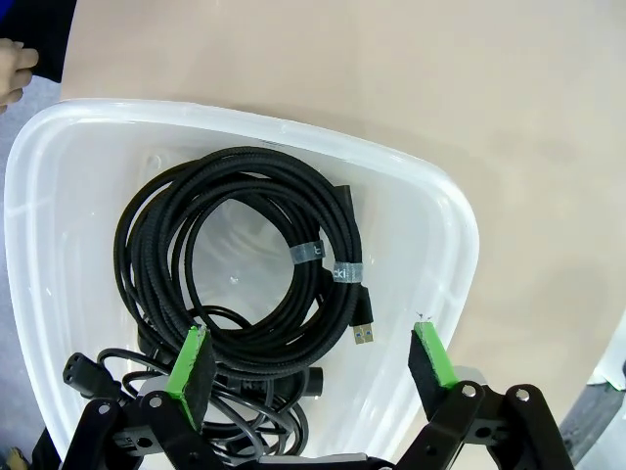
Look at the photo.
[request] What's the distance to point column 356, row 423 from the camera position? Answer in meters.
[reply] The depth is 0.325 m.
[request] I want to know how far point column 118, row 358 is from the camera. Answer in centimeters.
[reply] About 23.3 cm.
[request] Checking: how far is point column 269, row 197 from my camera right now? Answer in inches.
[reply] Looks like 7.9 in.
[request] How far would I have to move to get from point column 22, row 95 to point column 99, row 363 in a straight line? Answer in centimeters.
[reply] Roughly 33.6 cm in a straight line.
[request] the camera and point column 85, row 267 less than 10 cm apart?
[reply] No
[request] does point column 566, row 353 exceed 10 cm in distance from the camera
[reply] Yes
